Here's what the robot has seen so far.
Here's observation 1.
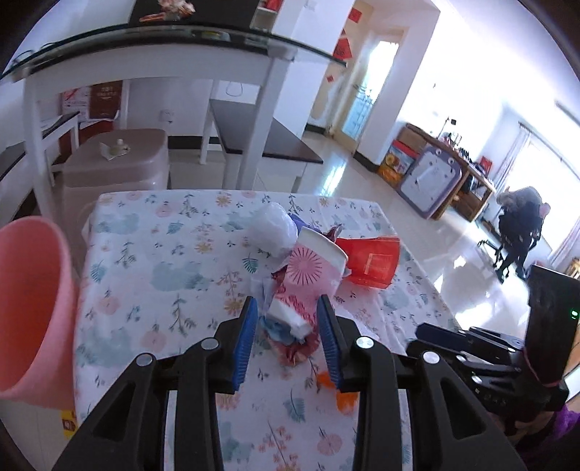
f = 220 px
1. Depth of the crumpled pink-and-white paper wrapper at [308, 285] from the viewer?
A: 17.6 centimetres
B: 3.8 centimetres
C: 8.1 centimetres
A
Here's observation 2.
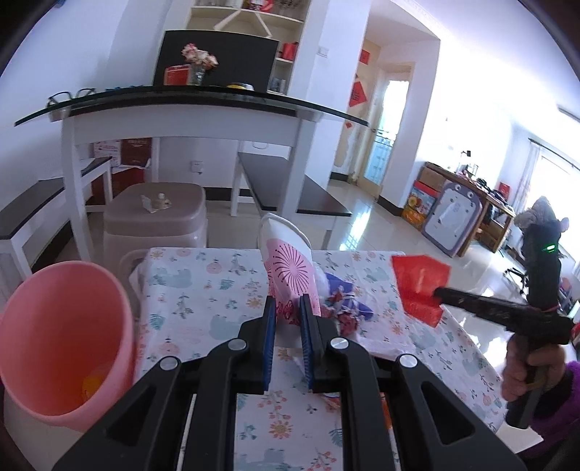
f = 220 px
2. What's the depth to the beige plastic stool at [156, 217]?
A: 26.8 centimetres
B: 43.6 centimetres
B
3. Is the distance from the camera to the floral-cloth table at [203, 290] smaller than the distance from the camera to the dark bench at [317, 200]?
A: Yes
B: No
A
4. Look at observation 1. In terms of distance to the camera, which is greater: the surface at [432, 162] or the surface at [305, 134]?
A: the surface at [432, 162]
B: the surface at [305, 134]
B
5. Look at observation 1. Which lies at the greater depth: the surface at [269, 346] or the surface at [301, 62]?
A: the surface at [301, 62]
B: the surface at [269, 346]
A
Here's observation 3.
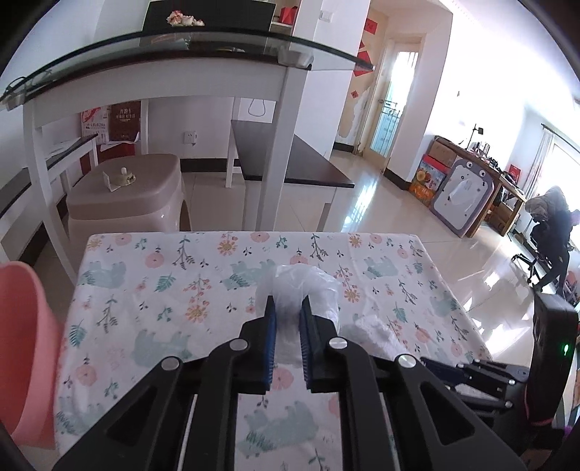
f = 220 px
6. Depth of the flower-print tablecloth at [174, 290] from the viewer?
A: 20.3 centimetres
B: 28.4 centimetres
A
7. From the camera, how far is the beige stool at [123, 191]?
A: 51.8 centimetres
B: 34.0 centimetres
B
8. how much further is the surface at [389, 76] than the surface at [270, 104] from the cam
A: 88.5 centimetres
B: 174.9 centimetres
A
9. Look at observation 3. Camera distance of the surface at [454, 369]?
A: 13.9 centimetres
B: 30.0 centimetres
A
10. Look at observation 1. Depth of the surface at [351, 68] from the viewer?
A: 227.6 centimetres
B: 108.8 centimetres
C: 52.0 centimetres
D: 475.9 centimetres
A
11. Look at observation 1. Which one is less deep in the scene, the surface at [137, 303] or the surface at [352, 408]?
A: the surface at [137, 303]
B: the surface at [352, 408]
B
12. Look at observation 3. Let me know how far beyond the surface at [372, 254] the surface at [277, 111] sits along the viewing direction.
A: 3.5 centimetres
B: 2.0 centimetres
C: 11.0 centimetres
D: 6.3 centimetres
D
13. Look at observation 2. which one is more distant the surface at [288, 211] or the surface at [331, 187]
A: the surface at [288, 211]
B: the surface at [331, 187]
B
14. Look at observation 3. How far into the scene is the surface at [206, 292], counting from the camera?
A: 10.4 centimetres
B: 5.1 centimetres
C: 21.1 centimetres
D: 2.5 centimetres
C
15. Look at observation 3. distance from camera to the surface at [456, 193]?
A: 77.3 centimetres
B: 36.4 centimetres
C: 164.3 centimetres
C
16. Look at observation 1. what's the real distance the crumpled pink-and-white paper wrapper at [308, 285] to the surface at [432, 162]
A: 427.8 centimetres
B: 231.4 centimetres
B
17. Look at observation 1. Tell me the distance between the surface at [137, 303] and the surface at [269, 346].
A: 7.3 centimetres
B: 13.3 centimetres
B
